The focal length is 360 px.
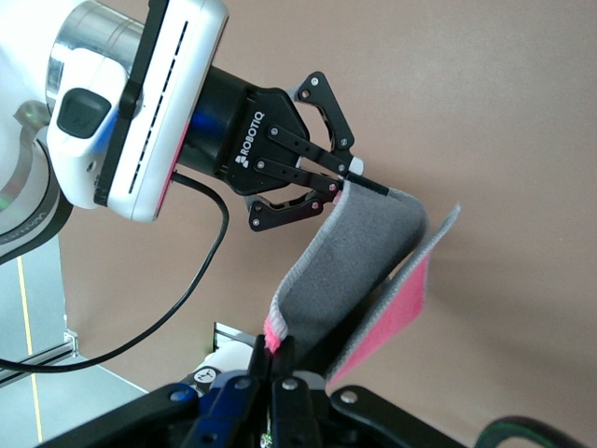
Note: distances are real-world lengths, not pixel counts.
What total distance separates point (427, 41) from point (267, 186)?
0.381 meters

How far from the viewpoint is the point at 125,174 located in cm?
18.9

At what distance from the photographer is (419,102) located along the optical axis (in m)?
0.502

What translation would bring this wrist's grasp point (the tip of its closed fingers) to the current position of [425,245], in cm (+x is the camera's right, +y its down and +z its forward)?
(7.7, -4.9, 2.8)

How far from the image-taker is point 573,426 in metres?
0.474

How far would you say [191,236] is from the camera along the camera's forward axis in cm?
76.0

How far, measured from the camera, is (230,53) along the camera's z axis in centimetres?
64.0

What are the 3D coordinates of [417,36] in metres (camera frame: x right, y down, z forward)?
(0.159, -0.258, 0.489)

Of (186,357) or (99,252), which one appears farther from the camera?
(99,252)

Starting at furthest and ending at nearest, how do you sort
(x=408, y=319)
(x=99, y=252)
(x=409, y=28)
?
(x=99, y=252) → (x=409, y=28) → (x=408, y=319)

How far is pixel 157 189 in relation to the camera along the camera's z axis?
0.640 ft

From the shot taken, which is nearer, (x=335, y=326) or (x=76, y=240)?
(x=335, y=326)

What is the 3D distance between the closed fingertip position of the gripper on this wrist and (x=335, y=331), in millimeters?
31

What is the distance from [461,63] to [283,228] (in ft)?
1.211

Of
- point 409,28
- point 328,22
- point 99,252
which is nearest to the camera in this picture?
point 409,28

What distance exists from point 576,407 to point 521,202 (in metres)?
0.278

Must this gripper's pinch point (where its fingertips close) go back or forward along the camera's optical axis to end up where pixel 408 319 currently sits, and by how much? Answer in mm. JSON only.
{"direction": "forward", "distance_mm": 32}

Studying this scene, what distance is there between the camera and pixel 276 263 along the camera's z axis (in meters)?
0.664

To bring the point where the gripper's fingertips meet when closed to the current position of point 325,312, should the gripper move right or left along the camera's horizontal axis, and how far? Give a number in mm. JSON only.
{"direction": "right", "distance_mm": 22}

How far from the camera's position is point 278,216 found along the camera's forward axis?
26.6 cm

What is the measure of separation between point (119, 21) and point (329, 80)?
41.0cm

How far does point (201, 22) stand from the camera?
6.90 inches

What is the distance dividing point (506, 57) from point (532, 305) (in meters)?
0.320

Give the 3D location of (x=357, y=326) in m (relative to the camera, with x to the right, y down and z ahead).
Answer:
(0.028, 0.049, 0.177)

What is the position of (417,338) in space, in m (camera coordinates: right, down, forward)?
(0.181, 0.175, 0.558)

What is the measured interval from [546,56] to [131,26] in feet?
1.501

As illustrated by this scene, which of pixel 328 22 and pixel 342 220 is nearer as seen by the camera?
pixel 342 220
